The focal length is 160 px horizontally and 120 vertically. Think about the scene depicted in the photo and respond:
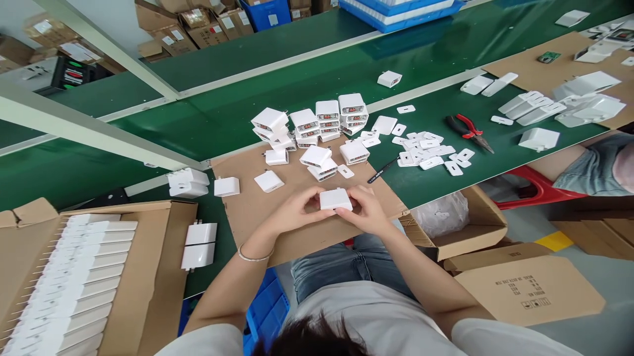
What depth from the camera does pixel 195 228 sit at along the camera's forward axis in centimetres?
33.9

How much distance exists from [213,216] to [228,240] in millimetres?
86

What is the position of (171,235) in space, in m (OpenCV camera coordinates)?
(-0.292, 0.146, 0.304)

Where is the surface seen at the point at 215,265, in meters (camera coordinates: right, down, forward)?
(-0.220, 0.241, 0.326)

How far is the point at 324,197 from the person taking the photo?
0.276 metres

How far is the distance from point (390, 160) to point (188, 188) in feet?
1.605

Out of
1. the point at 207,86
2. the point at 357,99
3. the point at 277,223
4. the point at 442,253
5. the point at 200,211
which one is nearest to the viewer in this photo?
the point at 277,223

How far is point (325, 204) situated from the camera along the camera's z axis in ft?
0.847

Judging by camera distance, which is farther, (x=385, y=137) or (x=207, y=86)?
(x=207, y=86)

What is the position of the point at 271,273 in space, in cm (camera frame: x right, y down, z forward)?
(-29.8, 76.8, 95.4)

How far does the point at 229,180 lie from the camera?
380 mm

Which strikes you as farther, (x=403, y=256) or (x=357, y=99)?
(x=357, y=99)

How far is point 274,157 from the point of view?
391mm

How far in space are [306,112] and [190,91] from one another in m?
0.589

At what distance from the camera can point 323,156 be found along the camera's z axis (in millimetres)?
319

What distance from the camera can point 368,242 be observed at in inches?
18.29

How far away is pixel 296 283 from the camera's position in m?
0.455

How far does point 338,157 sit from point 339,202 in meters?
0.191

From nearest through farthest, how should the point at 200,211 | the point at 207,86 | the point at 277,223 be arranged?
the point at 277,223
the point at 200,211
the point at 207,86

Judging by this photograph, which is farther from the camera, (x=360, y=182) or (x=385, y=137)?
(x=385, y=137)

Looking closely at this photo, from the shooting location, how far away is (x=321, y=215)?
0.813 ft

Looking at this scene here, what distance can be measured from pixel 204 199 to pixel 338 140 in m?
0.412

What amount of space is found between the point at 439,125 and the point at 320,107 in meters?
0.336
